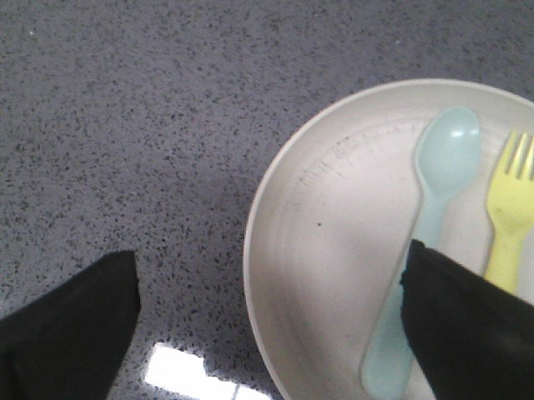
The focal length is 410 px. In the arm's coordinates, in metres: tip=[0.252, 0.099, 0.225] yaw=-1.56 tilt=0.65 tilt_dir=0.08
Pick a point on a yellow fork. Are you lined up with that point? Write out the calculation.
Yellow fork: at (509, 209)
Spot straight below the gripper: (271, 303)
Gap right in the picture ≈ 0.128 m
Gap up in the picture ≈ 0.053 m
Picture right, in the arm's axes = (cos(yaw), sin(yaw)) = (cos(-1.56), sin(-1.56)) = (0.011, -1.000)
Picture up, in the arm's axes = (-sin(yaw), cos(yaw)) = (1.000, 0.011)
Move = gap right × picture right + gap up × picture up = 0.128 × (0.011, -1.000) + 0.053 × (1.000, 0.011) = (0.054, -0.127) m
Target = tip + move = (0.252, 0.099) + (0.054, -0.127) = (0.306, -0.028) m
Distance to move = √(0.054² + (-0.127)²) = 0.138 m
Lined up (within 0.02 m)? 0.138 ≥ 0.02, so no
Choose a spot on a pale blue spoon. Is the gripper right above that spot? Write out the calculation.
Pale blue spoon: at (434, 217)
Spot straight below the gripper: (271, 303)
Gap right in the picture ≈ 0.087 m
Gap up in the picture ≈ 0.047 m
Picture right, in the arm's axes = (cos(yaw), sin(yaw)) = (cos(-1.56), sin(-1.56)) = (0.011, -1.000)
Picture up, in the arm's axes = (-sin(yaw), cos(yaw)) = (1.000, 0.011)
Move = gap right × picture right + gap up × picture up = 0.087 × (0.011, -1.000) + 0.047 × (1.000, 0.011) = (0.048, -0.086) m
Target = tip + move = (0.252, 0.099) + (0.048, -0.086) = (0.300, 0.013) m
Distance to move = √(0.048² + (-0.086)²) = 0.098 m
Lined up (within 0.02 m)? 0.098 ≥ 0.02, so no
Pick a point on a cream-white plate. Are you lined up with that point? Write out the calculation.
Cream-white plate: at (334, 251)
Spot straight below the gripper: (271, 303)
Gap right in the picture ≈ 0.034 m
Gap up in the picture ≈ 0.029 m
Picture right, in the arm's axes = (cos(yaw), sin(yaw)) = (cos(-1.56), sin(-1.56)) = (0.011, -1.000)
Picture up, in the arm's axes = (-sin(yaw), cos(yaw)) = (1.000, 0.011)
Move = gap right × picture right + gap up × picture up = 0.034 × (0.011, -1.000) + 0.029 × (1.000, 0.011) = (0.029, -0.034) m
Target = tip + move = (0.252, 0.099) + (0.029, -0.034) = (0.281, 0.065) m
Distance to move = √(0.029² + (-0.034)²) = 0.045 m
Lined up (within 0.02 m)? 0.045 ≥ 0.02, so no
